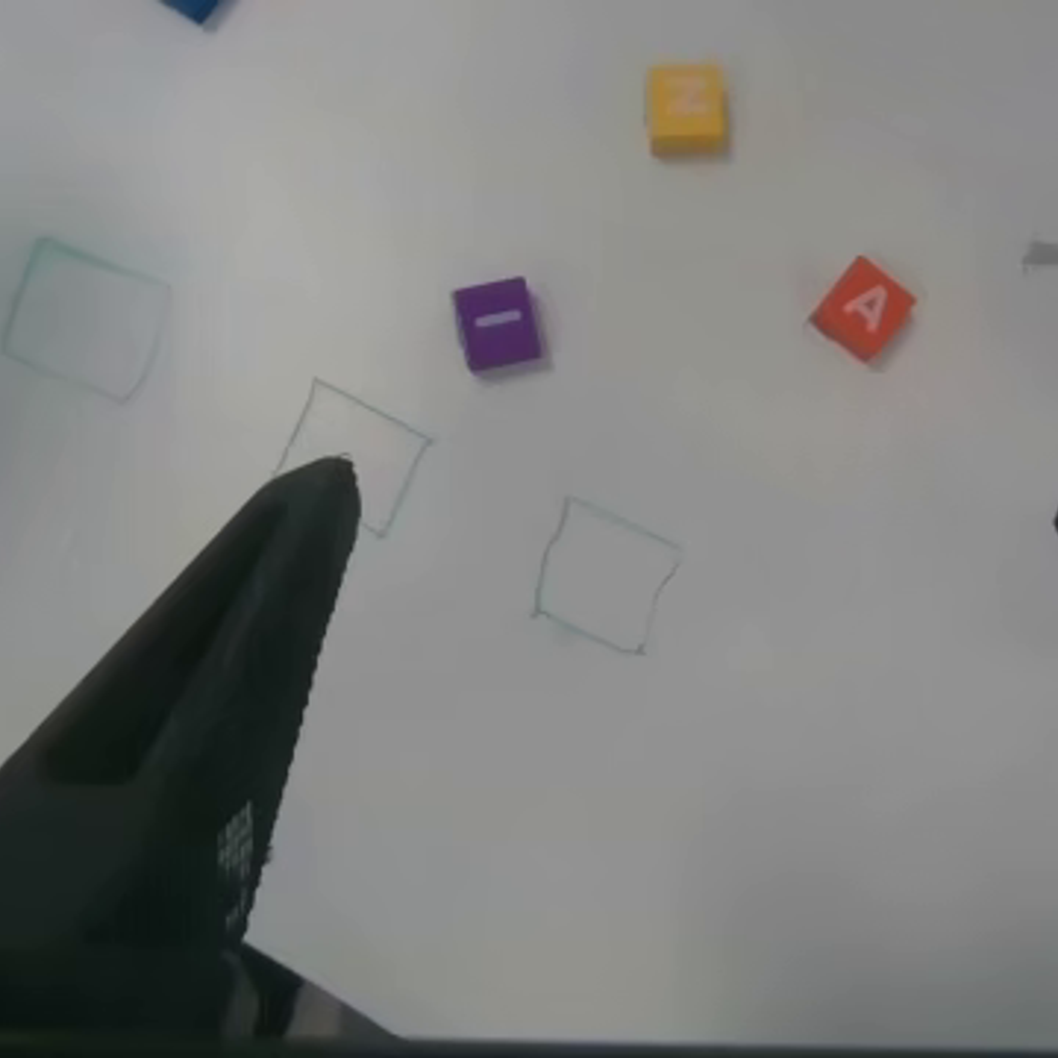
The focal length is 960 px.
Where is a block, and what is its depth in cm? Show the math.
Position in the image: (683, 86)
Endpoints: (687, 66), (687, 154)
Size in pixels = 154 − 66 = 88 px
Physical size ≈ 3.4 cm
Depth = focal length × physical size ÷ size in pixels = 960 × 3.4 ÷ 88 = 37.1 cm
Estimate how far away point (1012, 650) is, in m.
0.392
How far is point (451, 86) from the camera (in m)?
0.392
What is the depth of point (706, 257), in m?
0.395
